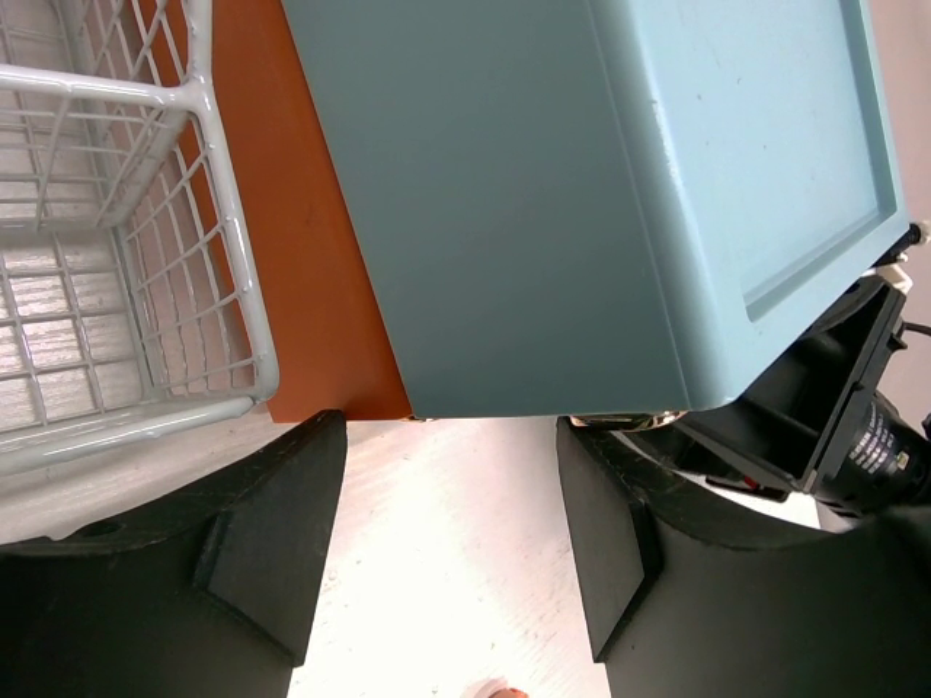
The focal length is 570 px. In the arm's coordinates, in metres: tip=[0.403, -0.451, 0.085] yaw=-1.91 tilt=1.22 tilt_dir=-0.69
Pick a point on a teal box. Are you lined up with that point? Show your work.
Teal box: at (584, 188)
Spot straight below the gripper: (320, 431)
Gap right in the image: about -0.035 m (measured in the arm's xy plane; from this camera angle, the point appears right of the landing spot)
Gap up in the image: about 0.027 m
Image right, in the arm's axes = (cos(yaw), sin(yaw)) = (cos(-1.91), sin(-1.91)) = (-0.333, -0.943)
Image up, in the arm's axes = (-sin(yaw), cos(yaw)) = (0.943, -0.333)
Move = gap right * image right + gap up * image up = -0.035 * (-0.333, -0.943) + 0.027 * (0.943, -0.333) = (0.037, 0.024) m
Goal = tip + move = (0.403, -0.451) + (0.037, 0.024) = (0.440, -0.427) m
Length of the move = sqrt(0.037^2 + 0.024^2) = 0.044 m
Lined up (within 0.02 m)? 0.044 >= 0.02, so no
